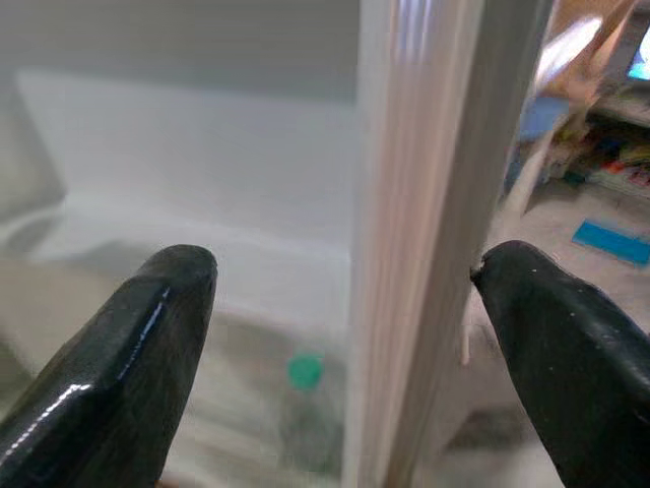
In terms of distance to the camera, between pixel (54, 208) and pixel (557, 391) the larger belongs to pixel (54, 208).
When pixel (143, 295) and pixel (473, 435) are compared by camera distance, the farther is pixel (473, 435).
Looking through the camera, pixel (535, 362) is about 78 millimetres away.
